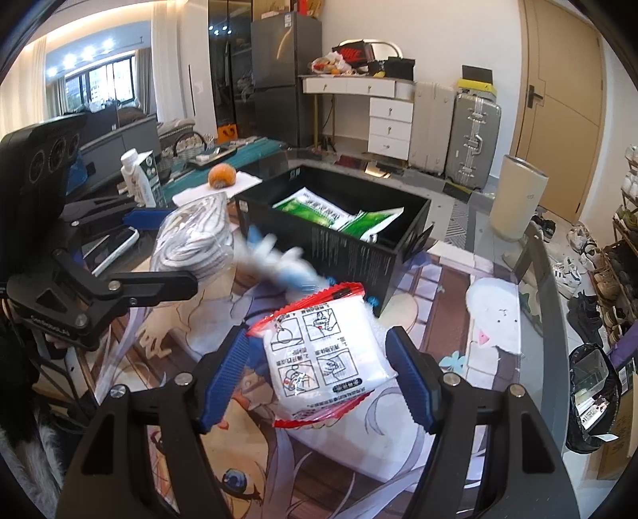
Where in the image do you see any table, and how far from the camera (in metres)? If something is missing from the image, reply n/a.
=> <451, 288>, 0.241 m
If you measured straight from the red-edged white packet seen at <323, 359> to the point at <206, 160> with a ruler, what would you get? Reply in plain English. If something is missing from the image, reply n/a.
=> Looks like 0.677 m.
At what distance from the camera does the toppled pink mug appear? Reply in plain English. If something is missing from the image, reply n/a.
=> n/a
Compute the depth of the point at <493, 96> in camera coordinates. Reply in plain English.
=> 1.137 m or so.
